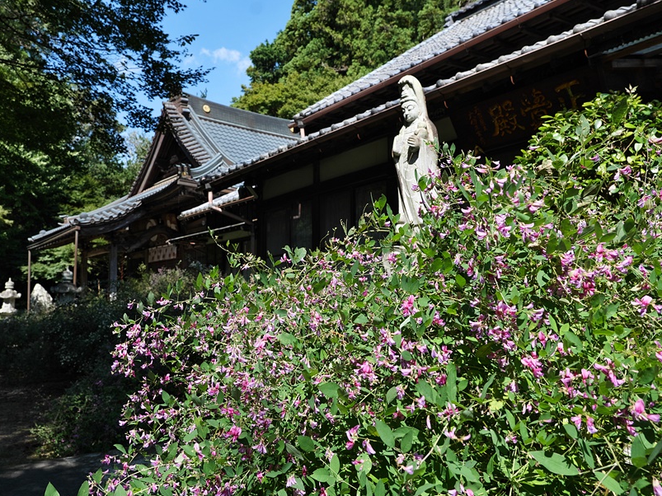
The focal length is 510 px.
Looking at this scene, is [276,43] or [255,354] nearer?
[255,354]

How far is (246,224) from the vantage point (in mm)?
10510

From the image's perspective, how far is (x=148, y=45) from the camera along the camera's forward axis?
747 centimetres

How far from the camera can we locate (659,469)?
1523 mm

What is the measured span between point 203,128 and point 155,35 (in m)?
8.06

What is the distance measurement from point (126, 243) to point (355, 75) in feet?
47.3

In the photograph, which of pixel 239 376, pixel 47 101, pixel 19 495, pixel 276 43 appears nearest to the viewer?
pixel 239 376

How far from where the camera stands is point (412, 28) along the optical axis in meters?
25.1

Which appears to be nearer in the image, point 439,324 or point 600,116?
point 439,324

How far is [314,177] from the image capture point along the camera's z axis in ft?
28.6

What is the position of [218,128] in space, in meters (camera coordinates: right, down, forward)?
(-3.72, -3.91, 16.39)

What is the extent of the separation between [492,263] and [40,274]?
94.4 feet

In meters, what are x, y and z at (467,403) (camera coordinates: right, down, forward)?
(0.47, 0.54, 1.81)

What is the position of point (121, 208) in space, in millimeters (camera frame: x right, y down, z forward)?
(-6290, -1201, 14852)

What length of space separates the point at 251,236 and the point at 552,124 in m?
7.33

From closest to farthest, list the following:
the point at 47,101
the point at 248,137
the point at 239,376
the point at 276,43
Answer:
the point at 239,376 → the point at 47,101 → the point at 248,137 → the point at 276,43

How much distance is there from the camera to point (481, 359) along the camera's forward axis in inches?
71.0

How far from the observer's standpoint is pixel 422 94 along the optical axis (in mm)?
4652

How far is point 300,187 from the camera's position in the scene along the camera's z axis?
9.09 meters

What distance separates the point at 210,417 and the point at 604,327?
1.60 metres

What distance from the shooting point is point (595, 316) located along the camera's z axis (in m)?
1.68

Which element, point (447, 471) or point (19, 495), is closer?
point (447, 471)

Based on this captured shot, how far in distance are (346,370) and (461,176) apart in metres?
1.07
